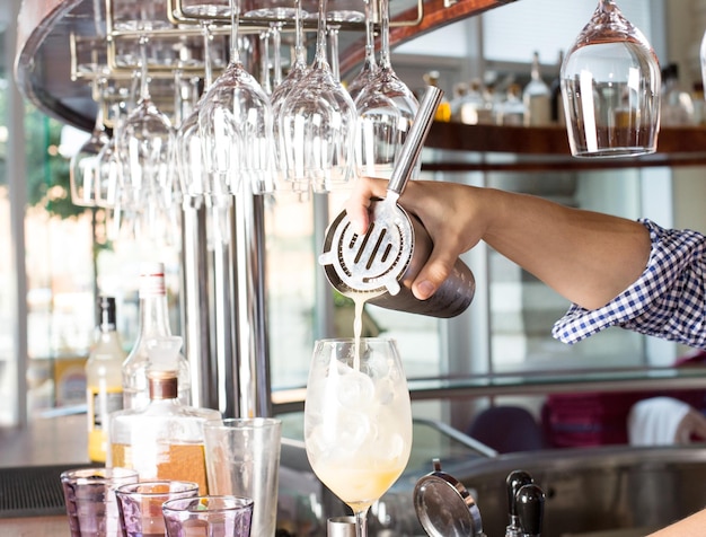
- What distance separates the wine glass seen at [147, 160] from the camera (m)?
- 1.75 m.
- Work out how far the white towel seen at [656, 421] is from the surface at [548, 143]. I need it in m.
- 1.35 m.
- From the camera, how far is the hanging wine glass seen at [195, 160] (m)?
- 1.54 m.
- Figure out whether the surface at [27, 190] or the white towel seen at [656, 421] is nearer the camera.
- The white towel seen at [656, 421].
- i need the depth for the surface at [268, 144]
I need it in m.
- 1.50 m.
